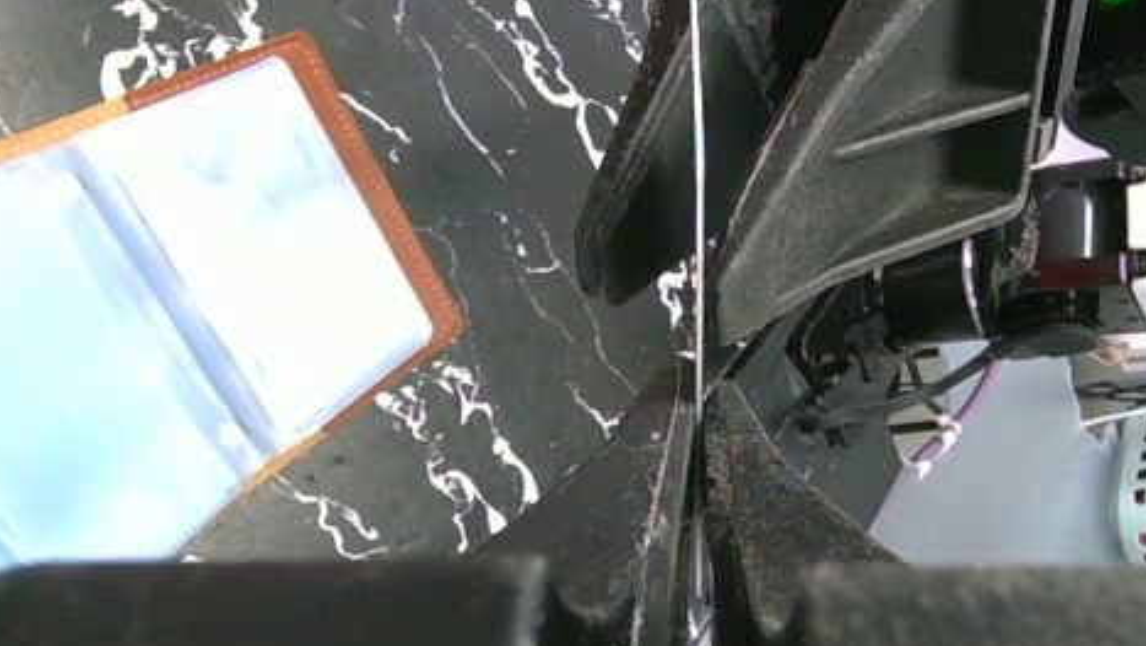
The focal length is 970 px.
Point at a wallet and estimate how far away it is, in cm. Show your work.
Location: (190, 273)
Edge pixels: (74, 115), (218, 509)
Size in the image = √((218 - 74)² + (509 - 115)²) = 419 px
Physical size ≈ 10.2 cm
Distance = focal length × physical size / size in the image = 970 × 10.2 / 419 = 23.6 cm
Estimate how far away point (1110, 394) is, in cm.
80.1
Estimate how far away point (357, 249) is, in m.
0.281
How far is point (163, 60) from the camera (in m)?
0.255
